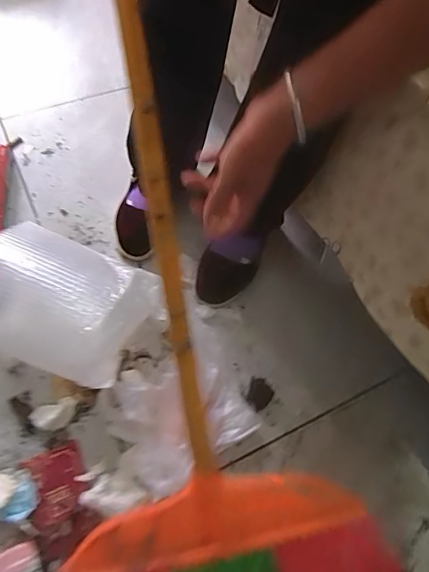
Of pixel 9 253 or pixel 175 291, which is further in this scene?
pixel 9 253

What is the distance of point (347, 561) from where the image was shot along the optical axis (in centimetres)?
48.2

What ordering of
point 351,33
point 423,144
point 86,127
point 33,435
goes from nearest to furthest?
point 351,33 → point 423,144 → point 33,435 → point 86,127

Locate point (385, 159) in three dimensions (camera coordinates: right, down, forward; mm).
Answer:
(206, -155, 551)

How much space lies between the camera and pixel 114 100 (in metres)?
0.954

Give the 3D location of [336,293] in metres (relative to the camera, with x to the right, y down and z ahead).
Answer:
(0.216, 0.009, 0.827)

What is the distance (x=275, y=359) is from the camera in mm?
773

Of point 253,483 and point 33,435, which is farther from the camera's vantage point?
point 33,435

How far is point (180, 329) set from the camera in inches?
16.31

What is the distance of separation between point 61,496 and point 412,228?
57.4 centimetres

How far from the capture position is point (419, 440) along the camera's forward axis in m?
0.737

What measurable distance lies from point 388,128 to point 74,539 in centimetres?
65.0

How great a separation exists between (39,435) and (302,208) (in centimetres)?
53.3

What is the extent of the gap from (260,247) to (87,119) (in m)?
0.474

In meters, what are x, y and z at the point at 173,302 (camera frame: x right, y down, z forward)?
(-0.039, 0.013, 0.412)

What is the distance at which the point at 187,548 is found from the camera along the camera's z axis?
44.9 cm

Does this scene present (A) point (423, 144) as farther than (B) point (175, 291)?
Yes

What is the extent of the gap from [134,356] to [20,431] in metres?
0.196

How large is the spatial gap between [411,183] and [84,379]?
498 millimetres

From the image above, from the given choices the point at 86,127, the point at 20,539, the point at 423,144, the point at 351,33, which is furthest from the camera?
the point at 86,127

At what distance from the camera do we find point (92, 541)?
445 mm

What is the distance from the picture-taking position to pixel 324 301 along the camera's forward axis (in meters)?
0.822

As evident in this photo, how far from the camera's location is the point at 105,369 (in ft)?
2.127
